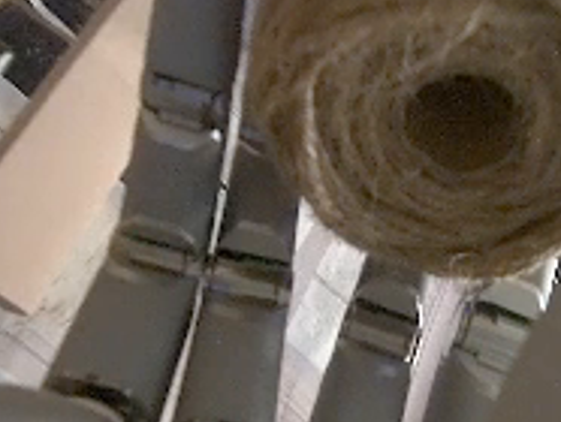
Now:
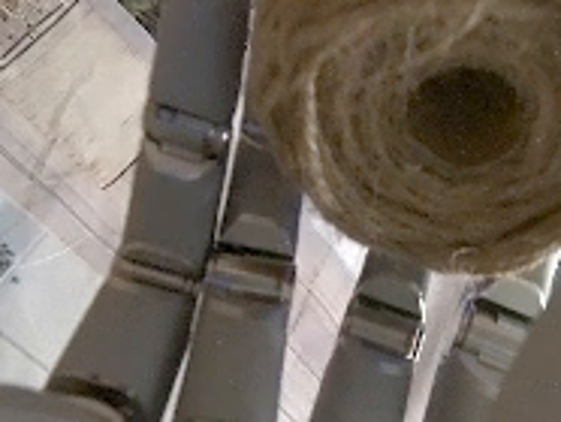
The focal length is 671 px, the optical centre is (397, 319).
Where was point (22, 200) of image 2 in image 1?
out of view
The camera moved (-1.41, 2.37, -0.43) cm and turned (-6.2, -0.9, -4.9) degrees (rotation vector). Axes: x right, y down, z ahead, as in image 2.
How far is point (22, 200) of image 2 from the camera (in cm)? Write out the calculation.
Match in image 1: out of view, so can't triangulate
Depth by eye ≈ 49.8 cm
